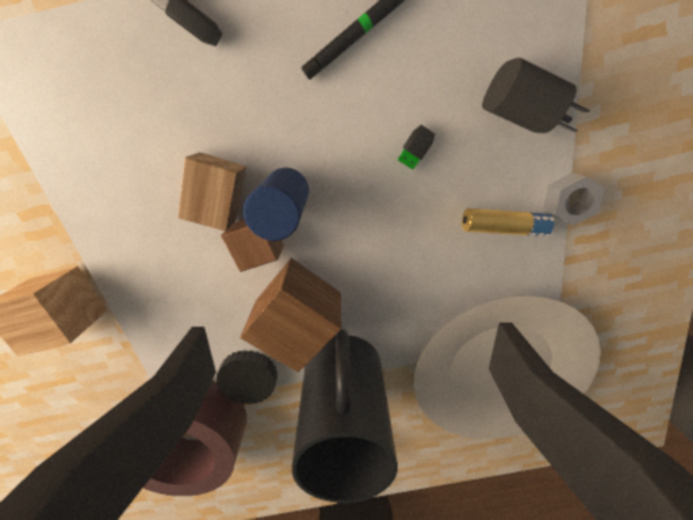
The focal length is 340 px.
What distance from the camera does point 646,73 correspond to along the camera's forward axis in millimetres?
232

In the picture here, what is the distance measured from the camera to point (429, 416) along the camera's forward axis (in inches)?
13.48

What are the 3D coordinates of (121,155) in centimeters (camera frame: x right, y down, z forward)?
(-16.4, -7.6, 24.6)

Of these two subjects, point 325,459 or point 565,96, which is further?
point 325,459

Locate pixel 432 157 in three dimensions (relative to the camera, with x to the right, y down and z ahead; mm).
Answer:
(64, -76, 251)

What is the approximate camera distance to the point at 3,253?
27.7cm

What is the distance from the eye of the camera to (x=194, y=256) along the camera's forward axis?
0.280m

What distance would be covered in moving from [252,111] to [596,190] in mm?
253

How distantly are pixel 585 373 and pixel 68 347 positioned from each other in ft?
1.611

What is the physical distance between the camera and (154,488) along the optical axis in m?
0.328

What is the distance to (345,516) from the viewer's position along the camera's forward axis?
127.8cm

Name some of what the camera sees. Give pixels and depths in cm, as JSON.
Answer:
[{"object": "plug", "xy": [416, 146], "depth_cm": 23.9}, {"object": "pen", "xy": [349, 37], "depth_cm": 21.1}, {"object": "cylinder", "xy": [276, 205], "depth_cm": 19.5}, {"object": "battery", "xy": [508, 222], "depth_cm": 25.4}, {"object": "mug", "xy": [364, 417], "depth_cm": 23.5}, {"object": "block", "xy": [249, 247], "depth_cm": 24.4}]

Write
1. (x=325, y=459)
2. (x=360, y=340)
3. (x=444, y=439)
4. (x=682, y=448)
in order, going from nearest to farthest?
(x=325, y=459)
(x=360, y=340)
(x=444, y=439)
(x=682, y=448)

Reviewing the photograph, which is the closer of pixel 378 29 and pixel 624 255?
pixel 378 29

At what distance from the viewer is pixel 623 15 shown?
0.218 meters

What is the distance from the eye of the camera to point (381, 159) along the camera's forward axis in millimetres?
251

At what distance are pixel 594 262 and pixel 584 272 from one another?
1.2 cm

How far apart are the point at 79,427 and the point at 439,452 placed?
0.395 meters
